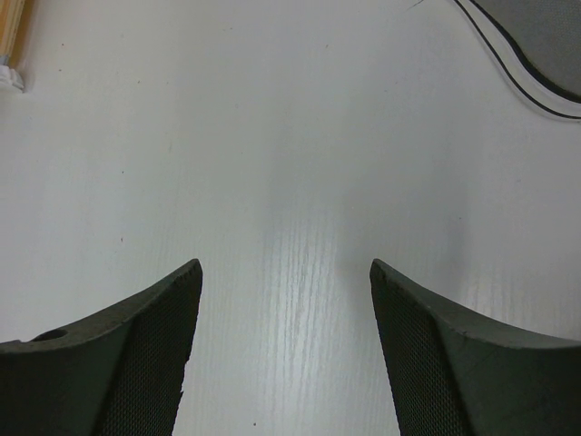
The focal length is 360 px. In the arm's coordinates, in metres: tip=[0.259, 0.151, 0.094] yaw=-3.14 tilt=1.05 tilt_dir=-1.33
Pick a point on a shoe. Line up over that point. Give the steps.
Shoe: pixel (531, 36)
Going straight down, the gripper lands at: (335, 268)
Gap right in the picture ≈ 0.115 m
Gap up in the picture ≈ 0.124 m
Picture right, in the arm's axes = (cos(yaw), sin(yaw)) = (cos(-3.14), sin(-3.14)) = (-1.000, -0.002)
Picture up, in the arm's axes = (-sin(yaw), cos(yaw)) = (0.002, -1.000)
Move = gap right · picture right + gap up · picture up = 0.115 · (-1.000, -0.002) + 0.124 · (0.002, -1.000) = (-0.115, -0.124) m
Target = tip + move = (0.259, 0.151) + (-0.115, -0.124) = (0.144, 0.027) m
Length of the move = √((-0.115)² + (-0.124)²) = 0.169 m
Lined up already (within 0.02 m)? 0.169 ≥ 0.02, so no
